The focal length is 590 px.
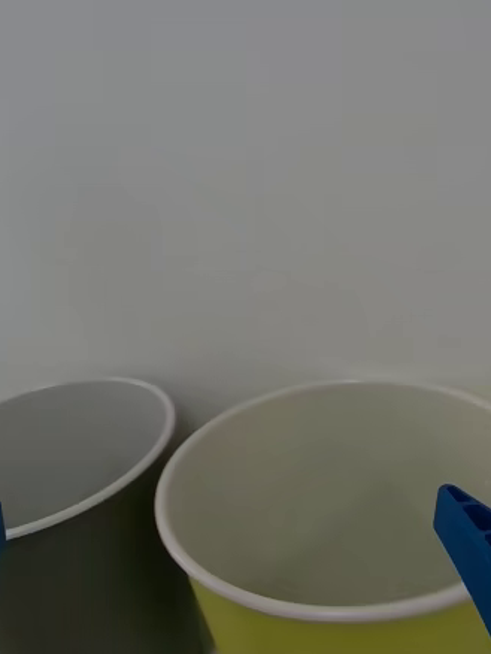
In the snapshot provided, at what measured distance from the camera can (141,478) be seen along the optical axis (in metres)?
0.35

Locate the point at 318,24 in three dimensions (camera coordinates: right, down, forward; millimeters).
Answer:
(44, -183, 358)

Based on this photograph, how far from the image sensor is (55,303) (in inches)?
20.71

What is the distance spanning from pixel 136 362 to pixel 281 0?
0.30 meters

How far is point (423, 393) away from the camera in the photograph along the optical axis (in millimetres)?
381

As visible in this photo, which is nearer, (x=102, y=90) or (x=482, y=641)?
(x=482, y=641)

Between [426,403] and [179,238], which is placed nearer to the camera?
[426,403]

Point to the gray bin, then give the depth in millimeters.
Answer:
(73,606), 349 millimeters

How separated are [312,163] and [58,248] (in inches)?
9.42

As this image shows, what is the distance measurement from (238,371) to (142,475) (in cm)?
13.4

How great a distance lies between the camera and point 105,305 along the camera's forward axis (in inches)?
19.77

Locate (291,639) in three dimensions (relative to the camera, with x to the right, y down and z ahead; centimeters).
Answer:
(2.0, 13.2, 24.4)

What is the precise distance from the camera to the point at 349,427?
409mm

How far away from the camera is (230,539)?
377 millimetres

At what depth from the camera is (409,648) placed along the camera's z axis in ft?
0.79

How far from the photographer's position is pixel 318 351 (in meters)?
0.42

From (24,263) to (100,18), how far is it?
0.22 meters

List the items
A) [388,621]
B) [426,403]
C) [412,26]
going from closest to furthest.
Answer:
[388,621] < [412,26] < [426,403]
